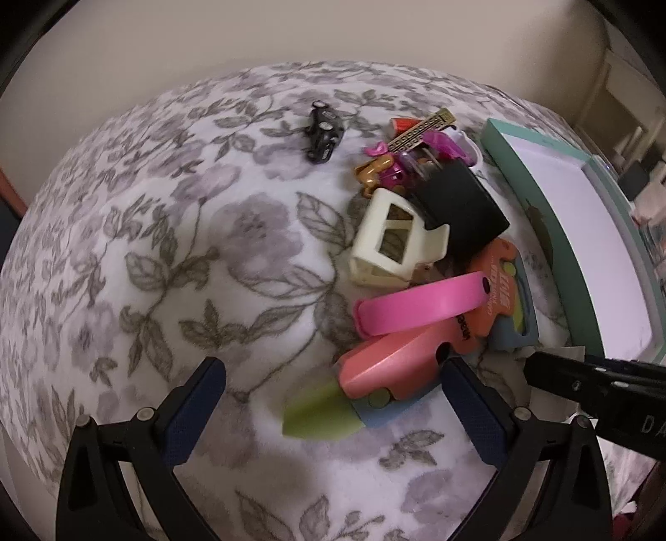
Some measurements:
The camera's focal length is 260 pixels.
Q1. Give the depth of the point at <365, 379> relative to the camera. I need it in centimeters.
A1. 9.8 centimeters.

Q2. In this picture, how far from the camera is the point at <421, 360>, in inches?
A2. 4.0 inches.

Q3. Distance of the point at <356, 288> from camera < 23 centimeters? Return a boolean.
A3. True

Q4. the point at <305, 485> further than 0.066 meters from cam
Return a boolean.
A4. True

